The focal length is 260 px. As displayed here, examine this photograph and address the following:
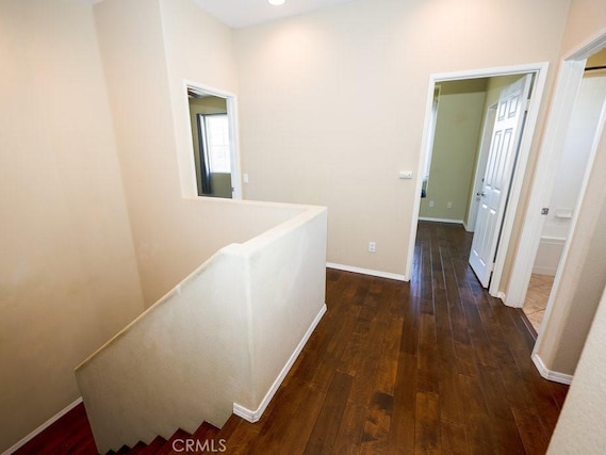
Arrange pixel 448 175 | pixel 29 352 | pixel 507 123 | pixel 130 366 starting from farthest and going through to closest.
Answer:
pixel 448 175 → pixel 507 123 → pixel 29 352 → pixel 130 366

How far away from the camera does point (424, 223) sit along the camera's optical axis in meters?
5.43

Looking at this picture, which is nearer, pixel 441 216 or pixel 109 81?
pixel 109 81

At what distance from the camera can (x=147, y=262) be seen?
3.18 meters

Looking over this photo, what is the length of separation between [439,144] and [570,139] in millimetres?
2428

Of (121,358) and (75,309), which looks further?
(75,309)

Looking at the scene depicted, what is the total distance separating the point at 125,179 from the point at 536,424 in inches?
157

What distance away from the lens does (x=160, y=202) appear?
9.31 ft

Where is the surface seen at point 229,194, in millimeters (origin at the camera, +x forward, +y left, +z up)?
(5711, 1647, 732)

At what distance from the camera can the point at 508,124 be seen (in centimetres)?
277

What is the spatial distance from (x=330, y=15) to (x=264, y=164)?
1719 millimetres

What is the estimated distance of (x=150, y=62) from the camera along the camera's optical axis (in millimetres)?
2438

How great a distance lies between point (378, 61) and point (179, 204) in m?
2.52

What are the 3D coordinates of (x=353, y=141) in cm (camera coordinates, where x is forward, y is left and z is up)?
(292, -54, 96)

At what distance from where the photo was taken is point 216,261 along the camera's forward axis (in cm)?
118

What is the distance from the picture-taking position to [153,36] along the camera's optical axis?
7.73 ft

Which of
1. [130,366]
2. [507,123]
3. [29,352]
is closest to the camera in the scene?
[130,366]

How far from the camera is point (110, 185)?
2843 mm

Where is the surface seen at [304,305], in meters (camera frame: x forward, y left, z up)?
(1.91, 0.00, -0.57)

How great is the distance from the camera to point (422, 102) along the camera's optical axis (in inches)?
102

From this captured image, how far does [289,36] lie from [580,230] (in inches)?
121

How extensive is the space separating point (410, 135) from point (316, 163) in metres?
1.04
